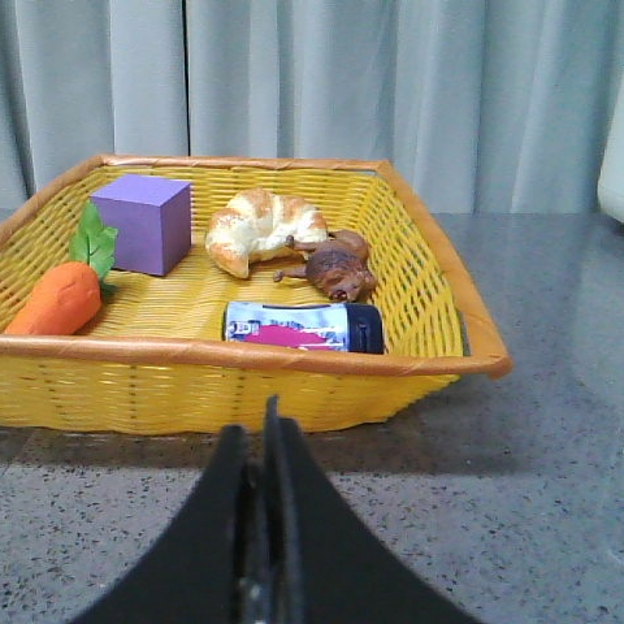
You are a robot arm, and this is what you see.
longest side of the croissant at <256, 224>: 3.6 inches
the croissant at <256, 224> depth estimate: 19.8 inches
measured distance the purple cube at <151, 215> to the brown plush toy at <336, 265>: 5.6 inches
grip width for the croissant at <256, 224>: 2.4 inches
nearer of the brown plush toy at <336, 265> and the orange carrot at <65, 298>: The orange carrot
